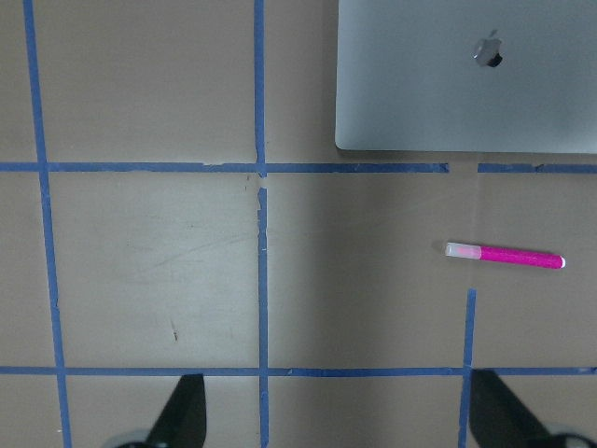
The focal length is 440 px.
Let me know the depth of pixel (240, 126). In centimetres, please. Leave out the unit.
47.2
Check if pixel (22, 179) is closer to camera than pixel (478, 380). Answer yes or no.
No
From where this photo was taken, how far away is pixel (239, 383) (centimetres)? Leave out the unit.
53.3
